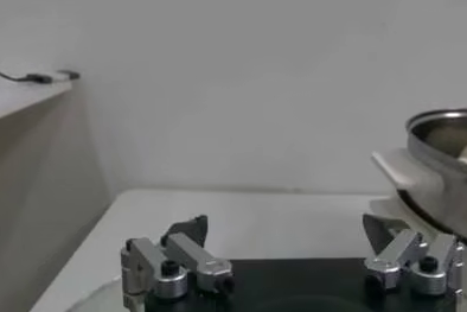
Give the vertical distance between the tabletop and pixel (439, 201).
about 18.2cm

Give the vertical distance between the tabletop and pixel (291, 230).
about 0.0cm

